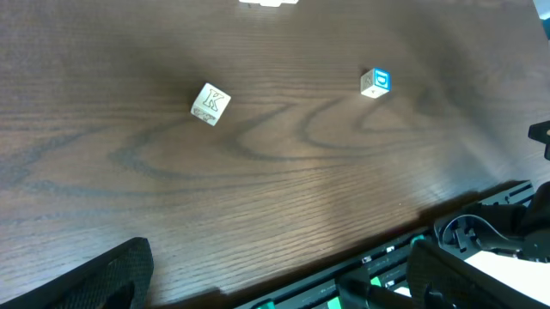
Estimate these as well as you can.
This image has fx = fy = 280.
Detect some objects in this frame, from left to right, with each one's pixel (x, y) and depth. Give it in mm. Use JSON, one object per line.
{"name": "white object", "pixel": [209, 106], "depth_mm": 295}
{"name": "white object", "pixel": [376, 82], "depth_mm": 397}
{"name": "white object", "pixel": [524, 276], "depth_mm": 481}

